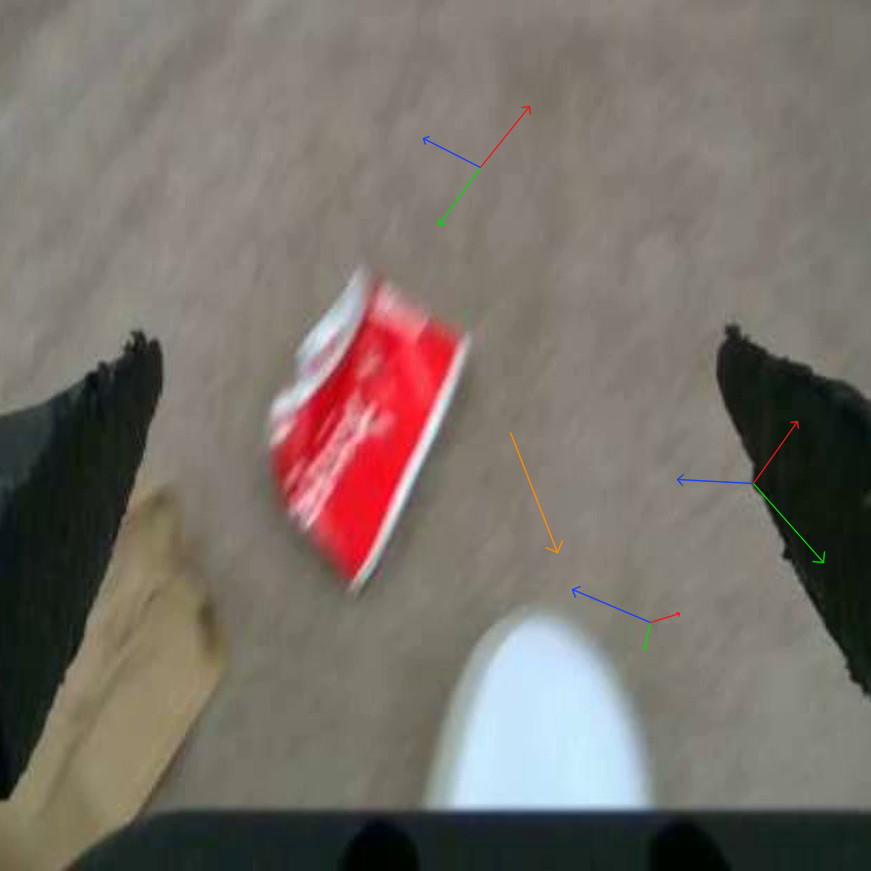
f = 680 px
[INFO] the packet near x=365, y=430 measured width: 3.7 inches
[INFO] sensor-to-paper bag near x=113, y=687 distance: 12.8 inches
